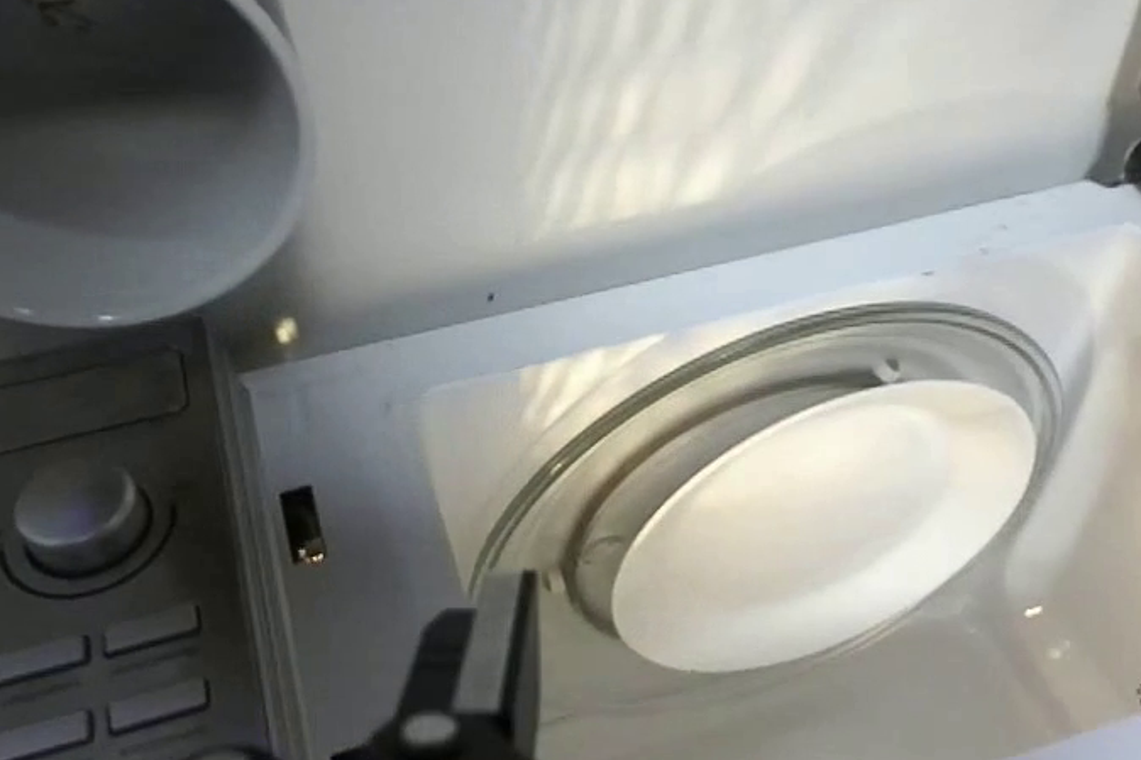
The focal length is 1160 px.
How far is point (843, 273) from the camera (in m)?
0.41
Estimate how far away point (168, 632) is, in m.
0.28
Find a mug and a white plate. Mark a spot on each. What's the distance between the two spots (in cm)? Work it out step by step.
Mug: at (53, 131), depth ≈ 26.3 cm
White plate: at (859, 500), depth ≈ 49.3 cm
Gap across the image ≈ 24.7 cm
Depth gap = 49.3 − 26.3 = 23.0 cm
Straight-line distance = √(gap across the image² + depth gap²) = √(24.7² + 23.0²) = 33.8 cm
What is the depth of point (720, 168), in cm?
40.2
